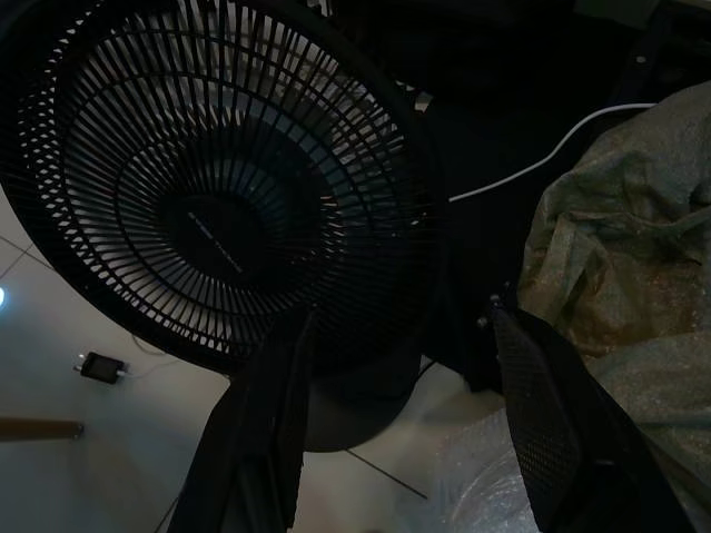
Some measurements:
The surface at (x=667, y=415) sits 33.7 centimeters from the camera.
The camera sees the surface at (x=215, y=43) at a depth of 23.6 centimeters.
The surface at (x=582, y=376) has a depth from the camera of 8.1 centimeters.
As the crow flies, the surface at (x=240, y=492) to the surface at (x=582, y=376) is 6.0 centimeters.
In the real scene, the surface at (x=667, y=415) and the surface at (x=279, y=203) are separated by 32.1 centimeters, point to point.
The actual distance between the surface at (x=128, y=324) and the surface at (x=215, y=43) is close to 26.1 centimeters.
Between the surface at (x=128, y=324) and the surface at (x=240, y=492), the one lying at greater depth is the surface at (x=128, y=324).
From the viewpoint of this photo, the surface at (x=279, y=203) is 29.7 centimeters away.
